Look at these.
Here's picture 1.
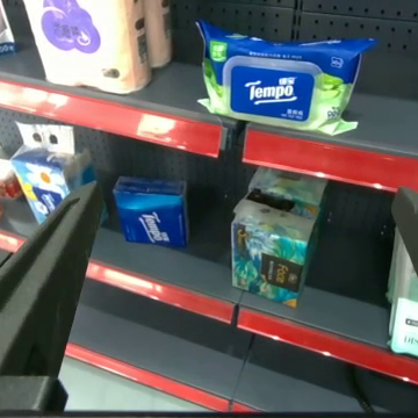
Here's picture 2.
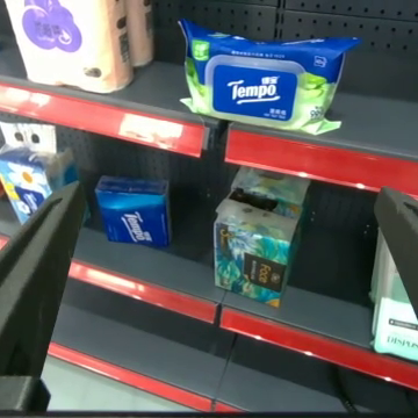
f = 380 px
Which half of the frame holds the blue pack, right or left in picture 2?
left

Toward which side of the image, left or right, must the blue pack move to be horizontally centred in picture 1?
left

